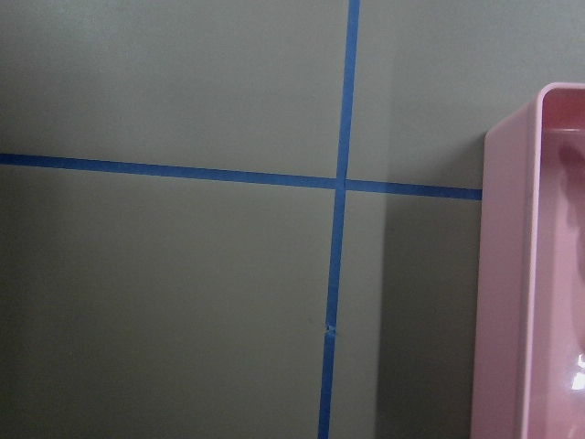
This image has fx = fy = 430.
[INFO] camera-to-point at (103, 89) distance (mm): 390
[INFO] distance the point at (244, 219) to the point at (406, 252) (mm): 151
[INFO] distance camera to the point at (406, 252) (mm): 389
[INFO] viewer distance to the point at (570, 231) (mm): 383
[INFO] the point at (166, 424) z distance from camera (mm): 393
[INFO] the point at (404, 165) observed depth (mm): 389
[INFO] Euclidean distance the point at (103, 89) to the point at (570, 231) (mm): 444
